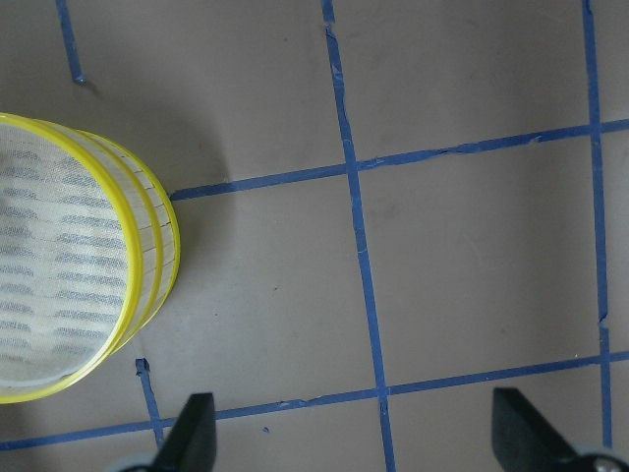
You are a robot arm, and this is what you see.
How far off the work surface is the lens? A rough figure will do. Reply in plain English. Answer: The lens's height over the work surface is 45 cm.
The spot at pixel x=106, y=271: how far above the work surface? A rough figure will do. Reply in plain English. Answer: Relative to the work surface, the height of the spot at pixel x=106, y=271 is 8 cm.
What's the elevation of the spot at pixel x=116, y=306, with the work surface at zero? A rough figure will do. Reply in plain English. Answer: Relative to the work surface, the height of the spot at pixel x=116, y=306 is 9 cm.
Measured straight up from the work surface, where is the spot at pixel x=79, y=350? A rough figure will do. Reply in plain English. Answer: Measured up from the work surface, the spot at pixel x=79, y=350 is at 9 cm.
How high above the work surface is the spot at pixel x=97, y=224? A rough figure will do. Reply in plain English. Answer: Measured up from the work surface, the spot at pixel x=97, y=224 is at 8 cm.
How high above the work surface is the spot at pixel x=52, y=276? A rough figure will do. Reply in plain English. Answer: The spot at pixel x=52, y=276 is 8 cm above the work surface.
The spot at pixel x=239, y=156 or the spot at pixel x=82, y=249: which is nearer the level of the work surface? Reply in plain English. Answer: The one that's lower is the spot at pixel x=239, y=156.
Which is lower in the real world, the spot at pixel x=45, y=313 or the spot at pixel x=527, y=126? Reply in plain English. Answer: The one that's lower is the spot at pixel x=527, y=126.
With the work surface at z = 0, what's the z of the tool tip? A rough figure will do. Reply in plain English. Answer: The fingertips are 30 cm off the work surface.
